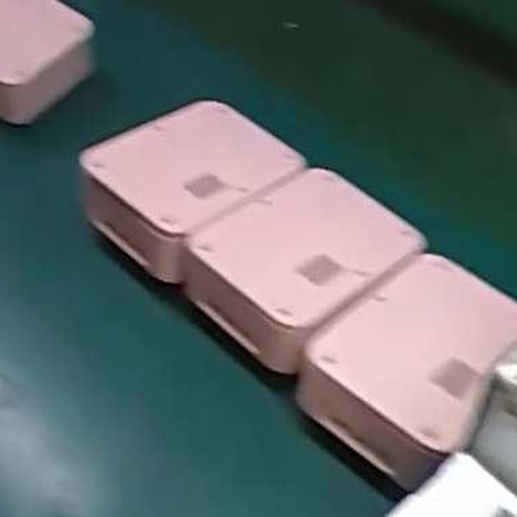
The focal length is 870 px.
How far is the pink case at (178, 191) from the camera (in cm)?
58.9
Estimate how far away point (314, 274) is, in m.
0.528
